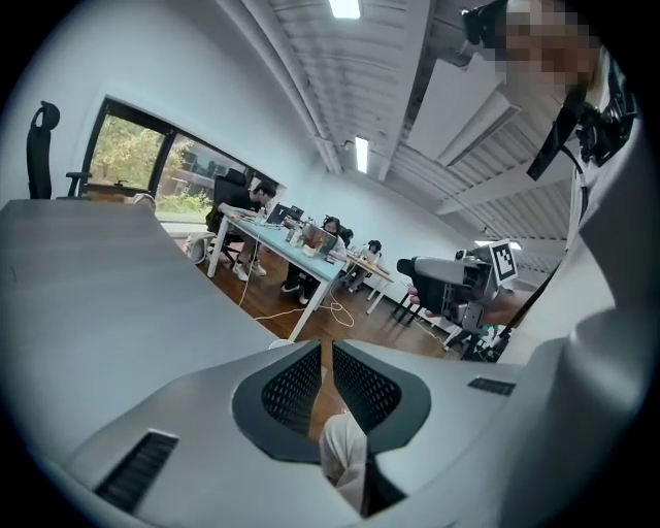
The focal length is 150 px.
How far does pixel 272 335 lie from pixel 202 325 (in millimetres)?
184

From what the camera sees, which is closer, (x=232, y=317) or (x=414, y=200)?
(x=232, y=317)

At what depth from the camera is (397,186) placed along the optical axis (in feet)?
12.098

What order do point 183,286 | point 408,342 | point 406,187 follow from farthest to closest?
point 406,187 → point 408,342 → point 183,286

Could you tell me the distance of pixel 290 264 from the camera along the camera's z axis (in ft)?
6.075

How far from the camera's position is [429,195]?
11.362 feet

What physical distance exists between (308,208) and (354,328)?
335.2cm

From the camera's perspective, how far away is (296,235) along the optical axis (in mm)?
1237

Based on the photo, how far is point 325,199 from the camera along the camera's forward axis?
4130mm

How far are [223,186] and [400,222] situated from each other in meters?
4.015

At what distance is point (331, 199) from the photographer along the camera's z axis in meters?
4.110

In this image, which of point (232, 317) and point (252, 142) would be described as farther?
point (252, 142)

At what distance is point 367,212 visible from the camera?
13.194 feet

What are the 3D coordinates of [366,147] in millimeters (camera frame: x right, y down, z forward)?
(625, -1730, 2028)

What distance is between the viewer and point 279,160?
2.786 meters

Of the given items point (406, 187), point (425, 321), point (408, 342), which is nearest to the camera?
point (408, 342)

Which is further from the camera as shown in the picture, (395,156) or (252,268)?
(395,156)

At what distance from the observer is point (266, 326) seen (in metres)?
1.310

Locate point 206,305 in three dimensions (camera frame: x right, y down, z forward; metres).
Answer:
(-0.320, 0.120, 0.351)

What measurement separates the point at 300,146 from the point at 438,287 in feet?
12.968

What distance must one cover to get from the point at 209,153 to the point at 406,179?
163.97 inches

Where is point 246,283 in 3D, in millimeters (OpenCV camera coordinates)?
(-922, 258, 1705)

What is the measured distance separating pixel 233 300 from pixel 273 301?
1.505 ft
